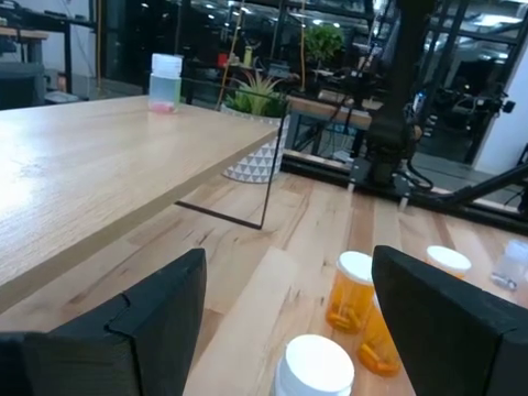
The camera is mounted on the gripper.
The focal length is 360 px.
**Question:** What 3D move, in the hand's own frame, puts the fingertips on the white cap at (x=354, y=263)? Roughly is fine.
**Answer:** 3 in to the right, 4 in down and 8 in forward

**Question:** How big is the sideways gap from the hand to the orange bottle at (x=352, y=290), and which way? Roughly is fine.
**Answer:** 3 in to the right

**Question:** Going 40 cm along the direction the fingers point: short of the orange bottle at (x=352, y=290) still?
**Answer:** no

